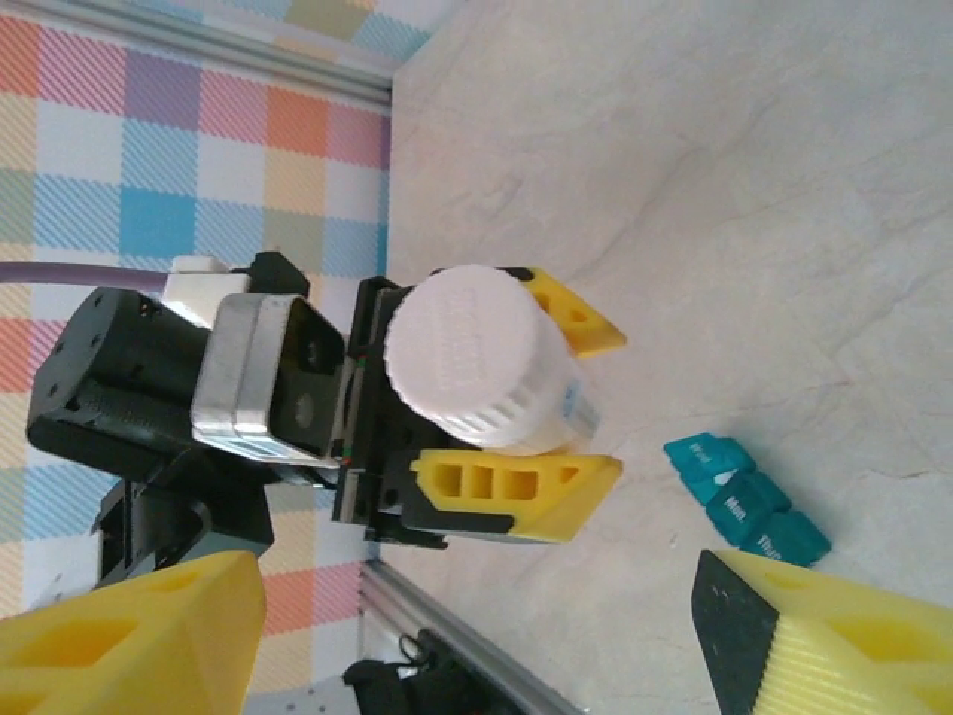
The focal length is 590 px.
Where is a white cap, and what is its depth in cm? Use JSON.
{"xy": [478, 361], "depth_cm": 13.9}
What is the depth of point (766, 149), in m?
0.356
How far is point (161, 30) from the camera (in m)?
0.737
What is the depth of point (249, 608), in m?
0.085
